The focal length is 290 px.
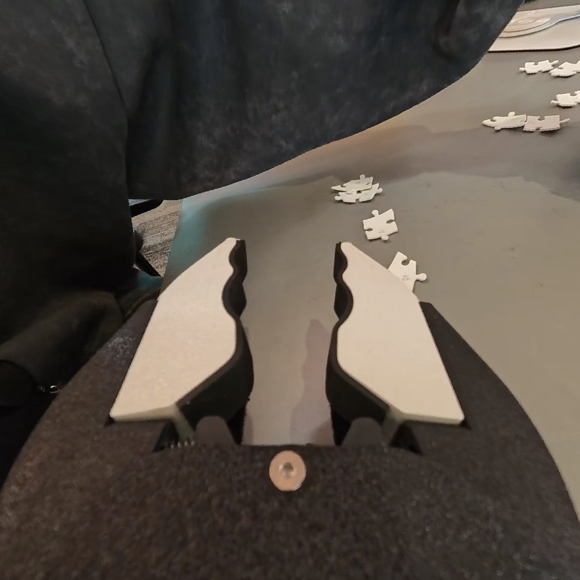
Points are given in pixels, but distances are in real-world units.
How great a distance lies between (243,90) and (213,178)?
0.256 ft

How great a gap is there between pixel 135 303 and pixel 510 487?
0.293 metres

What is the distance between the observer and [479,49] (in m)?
0.197

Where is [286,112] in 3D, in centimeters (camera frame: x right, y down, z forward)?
(-0.3, -14.6, 22.7)

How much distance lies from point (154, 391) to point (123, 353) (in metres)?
0.016

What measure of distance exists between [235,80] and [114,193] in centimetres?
12.9

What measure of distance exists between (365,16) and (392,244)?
160 millimetres

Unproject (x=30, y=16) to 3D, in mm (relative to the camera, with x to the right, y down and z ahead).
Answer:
(-130, -138, 137)

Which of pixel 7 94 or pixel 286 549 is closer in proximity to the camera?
pixel 286 549

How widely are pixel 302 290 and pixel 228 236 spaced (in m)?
0.123

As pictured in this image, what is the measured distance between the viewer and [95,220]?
0.233 meters

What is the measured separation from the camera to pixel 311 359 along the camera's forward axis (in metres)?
0.195

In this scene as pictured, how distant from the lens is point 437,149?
0.301 m

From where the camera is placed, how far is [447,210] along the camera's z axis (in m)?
0.242

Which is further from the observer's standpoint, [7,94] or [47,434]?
[7,94]

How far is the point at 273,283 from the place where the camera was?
248 mm

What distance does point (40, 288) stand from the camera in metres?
0.220

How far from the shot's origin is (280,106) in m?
0.222

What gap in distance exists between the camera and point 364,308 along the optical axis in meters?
0.090

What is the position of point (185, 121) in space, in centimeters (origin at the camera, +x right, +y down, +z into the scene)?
(-8.3, -13.6, 22.4)
